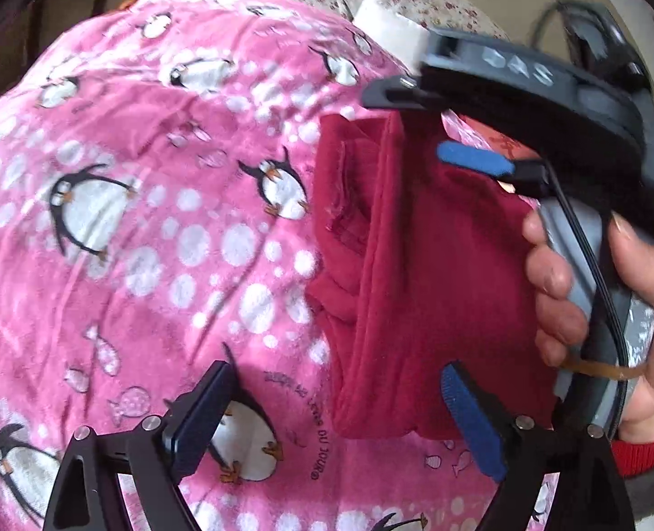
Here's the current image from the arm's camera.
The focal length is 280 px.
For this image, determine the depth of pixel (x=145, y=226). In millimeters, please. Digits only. 117
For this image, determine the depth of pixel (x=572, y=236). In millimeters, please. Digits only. 81
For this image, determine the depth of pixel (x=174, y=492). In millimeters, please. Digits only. 38
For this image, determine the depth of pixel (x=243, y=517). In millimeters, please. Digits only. 79
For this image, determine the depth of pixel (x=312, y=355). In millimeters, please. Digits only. 133
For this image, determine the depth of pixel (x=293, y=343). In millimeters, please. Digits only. 132
